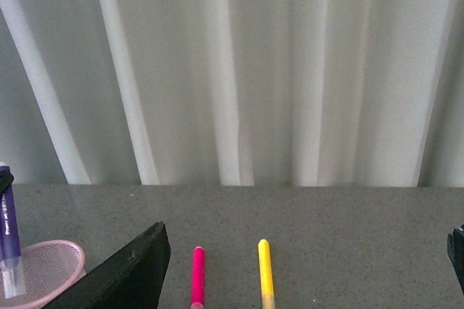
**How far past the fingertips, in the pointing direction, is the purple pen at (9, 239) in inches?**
7.2 inches.

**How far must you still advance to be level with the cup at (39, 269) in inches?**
Approximately 7.5 inches.

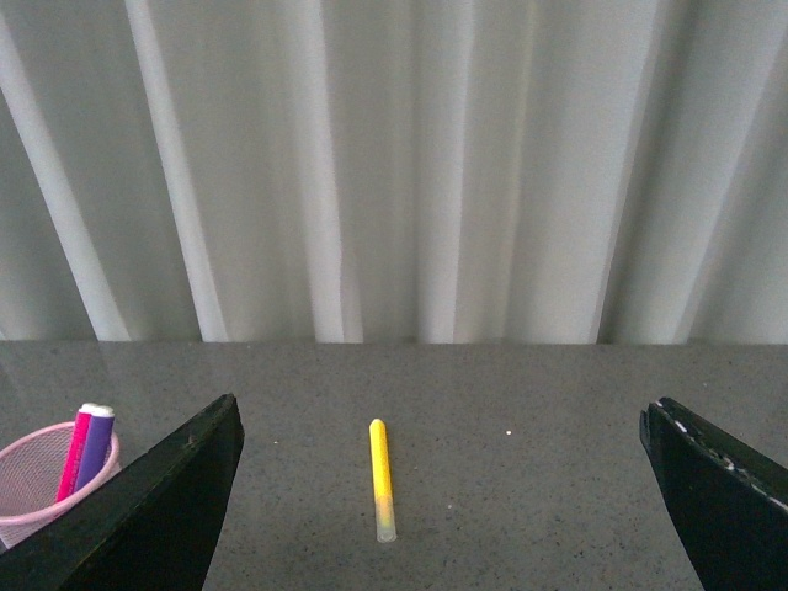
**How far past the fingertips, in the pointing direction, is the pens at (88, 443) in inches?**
7.2 inches.

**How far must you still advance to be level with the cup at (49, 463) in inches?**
Approximately 7.5 inches.

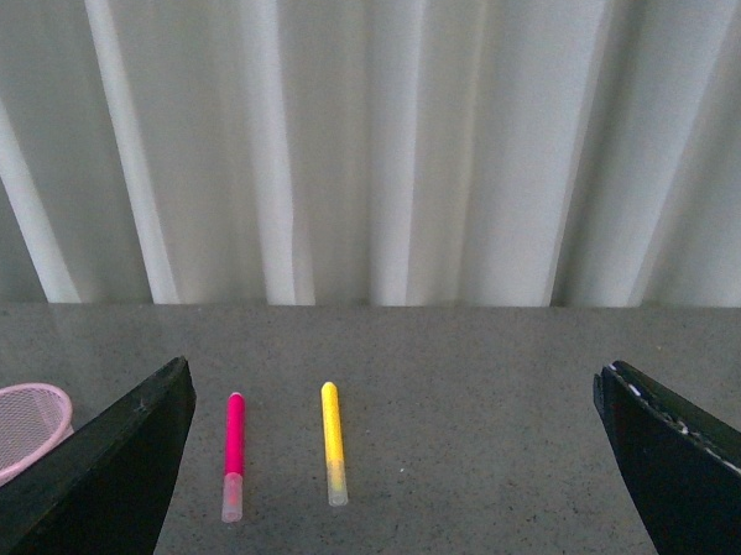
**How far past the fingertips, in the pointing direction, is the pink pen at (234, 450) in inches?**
8.4 inches.

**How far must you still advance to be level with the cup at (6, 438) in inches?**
Approximately 7.4 inches.

